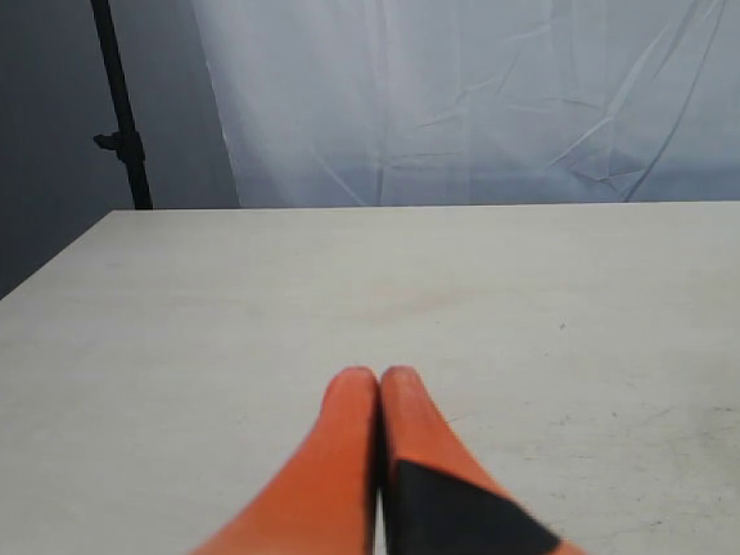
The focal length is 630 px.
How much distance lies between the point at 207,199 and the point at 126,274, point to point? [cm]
23.4 centimeters
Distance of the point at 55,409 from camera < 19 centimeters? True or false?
false
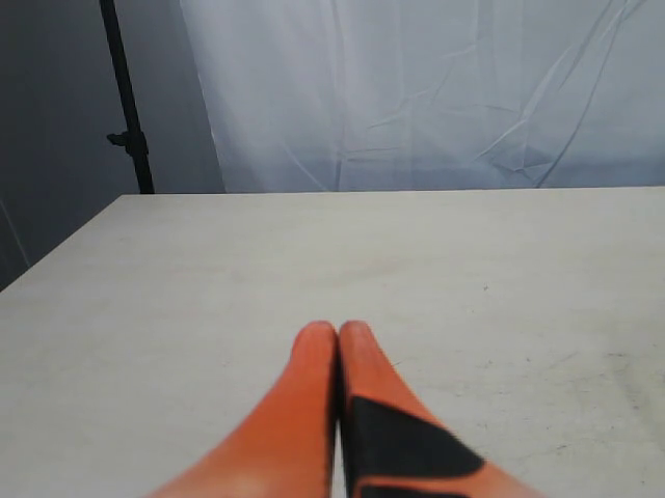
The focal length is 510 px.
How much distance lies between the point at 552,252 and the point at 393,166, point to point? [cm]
29.4 centimeters
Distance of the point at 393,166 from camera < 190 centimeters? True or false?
true
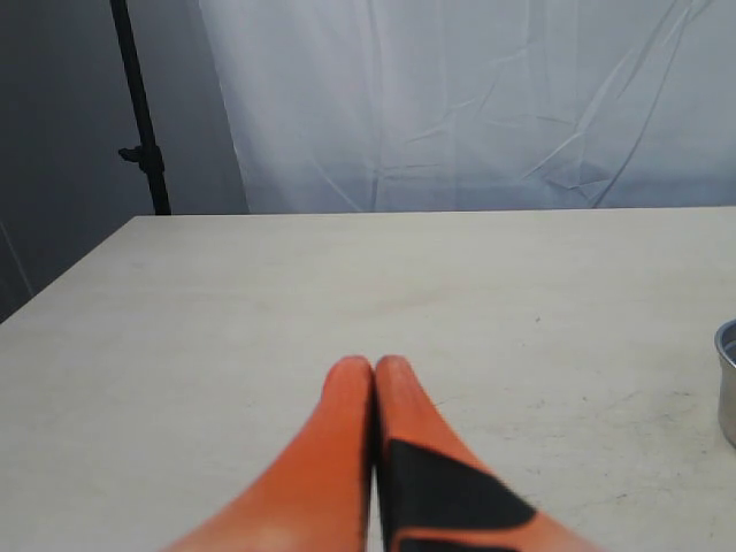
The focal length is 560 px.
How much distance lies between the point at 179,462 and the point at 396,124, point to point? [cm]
49.5 centimeters
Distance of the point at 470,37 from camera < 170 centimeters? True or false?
true
